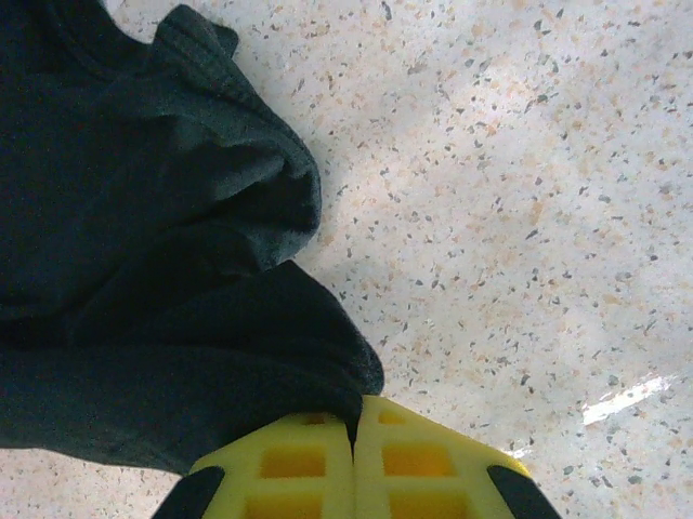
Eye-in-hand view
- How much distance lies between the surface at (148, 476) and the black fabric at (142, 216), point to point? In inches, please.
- about 5.0 inches
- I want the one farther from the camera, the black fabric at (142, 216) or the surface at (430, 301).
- the black fabric at (142, 216)
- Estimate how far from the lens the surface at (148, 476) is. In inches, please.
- about 8.1 inches
